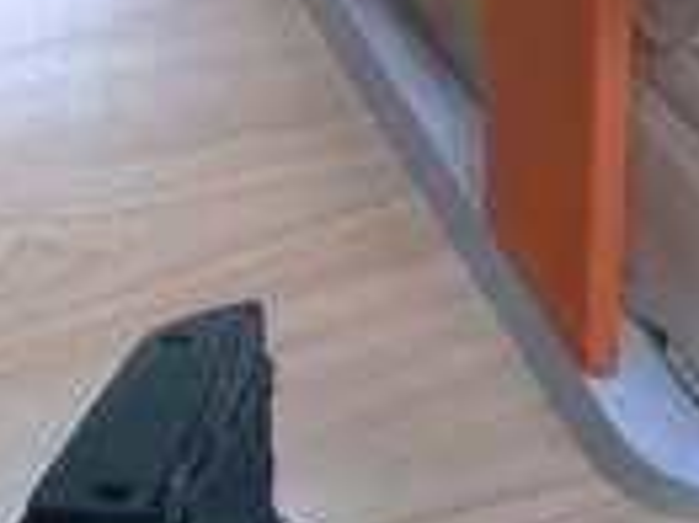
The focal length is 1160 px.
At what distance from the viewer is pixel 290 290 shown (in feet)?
0.706

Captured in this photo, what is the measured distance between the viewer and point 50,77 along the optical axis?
0.758ft

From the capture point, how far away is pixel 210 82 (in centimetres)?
24.1

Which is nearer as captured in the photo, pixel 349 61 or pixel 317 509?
pixel 317 509

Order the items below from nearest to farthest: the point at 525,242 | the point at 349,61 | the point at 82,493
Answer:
the point at 82,493, the point at 525,242, the point at 349,61

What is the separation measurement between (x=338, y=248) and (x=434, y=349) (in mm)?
27

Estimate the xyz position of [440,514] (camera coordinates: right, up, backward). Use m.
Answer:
(0.016, -0.044, -0.195)

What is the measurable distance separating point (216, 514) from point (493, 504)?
119 millimetres

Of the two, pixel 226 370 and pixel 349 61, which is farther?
pixel 349 61

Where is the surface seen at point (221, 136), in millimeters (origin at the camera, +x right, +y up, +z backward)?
(-25, 24, -233)

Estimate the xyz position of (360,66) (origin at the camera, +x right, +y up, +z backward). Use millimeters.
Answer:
(3, 40, -247)

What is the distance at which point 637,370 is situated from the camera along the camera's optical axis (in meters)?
0.211

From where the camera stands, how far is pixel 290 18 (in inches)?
10.12

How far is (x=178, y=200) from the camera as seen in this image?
221mm

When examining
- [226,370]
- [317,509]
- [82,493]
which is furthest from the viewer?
[317,509]

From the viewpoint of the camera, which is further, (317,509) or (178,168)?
(178,168)

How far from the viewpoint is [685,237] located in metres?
0.199

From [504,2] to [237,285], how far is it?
6.8cm

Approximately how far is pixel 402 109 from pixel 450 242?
0.095 feet

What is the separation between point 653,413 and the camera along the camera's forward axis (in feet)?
0.675

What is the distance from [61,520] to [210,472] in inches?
0.58

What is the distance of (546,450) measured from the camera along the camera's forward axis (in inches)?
8.18

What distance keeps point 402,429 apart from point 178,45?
0.312ft
